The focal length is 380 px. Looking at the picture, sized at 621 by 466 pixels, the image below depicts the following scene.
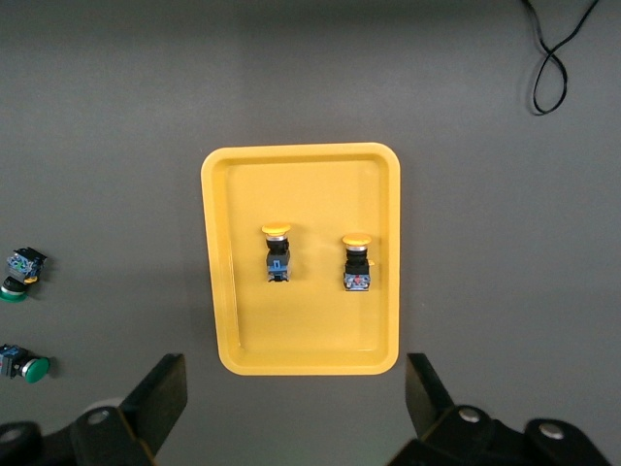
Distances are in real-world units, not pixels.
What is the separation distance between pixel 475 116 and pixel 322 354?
0.41 meters

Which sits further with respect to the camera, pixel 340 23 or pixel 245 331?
pixel 245 331

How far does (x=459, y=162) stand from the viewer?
20.15 inches

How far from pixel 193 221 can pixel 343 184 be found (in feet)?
0.74

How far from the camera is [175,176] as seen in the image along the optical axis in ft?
1.77

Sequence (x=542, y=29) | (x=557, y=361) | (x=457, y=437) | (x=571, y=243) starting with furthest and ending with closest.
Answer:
(x=557, y=361)
(x=571, y=243)
(x=542, y=29)
(x=457, y=437)

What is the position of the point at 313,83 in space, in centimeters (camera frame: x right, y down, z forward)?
(0.1, -20.3, 50.1)

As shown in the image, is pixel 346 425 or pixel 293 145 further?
pixel 346 425

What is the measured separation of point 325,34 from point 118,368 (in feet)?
1.96

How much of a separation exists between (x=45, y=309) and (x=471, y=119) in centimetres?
70.2

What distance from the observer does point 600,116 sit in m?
0.49

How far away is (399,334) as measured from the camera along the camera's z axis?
1.864 ft

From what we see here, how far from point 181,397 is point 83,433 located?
0.164 ft

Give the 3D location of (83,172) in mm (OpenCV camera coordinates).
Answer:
(-336, -91, 545)

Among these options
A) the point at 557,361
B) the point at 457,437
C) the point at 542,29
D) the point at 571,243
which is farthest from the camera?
the point at 557,361

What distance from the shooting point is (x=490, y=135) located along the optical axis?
50.2cm

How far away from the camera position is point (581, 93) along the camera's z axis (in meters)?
0.48

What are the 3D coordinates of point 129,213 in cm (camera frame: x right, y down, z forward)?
(-27.2, -3.2, 55.3)

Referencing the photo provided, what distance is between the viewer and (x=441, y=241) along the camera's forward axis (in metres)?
0.54

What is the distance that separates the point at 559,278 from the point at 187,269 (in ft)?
1.79

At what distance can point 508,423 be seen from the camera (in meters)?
0.59

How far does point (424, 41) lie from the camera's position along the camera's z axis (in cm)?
48.3
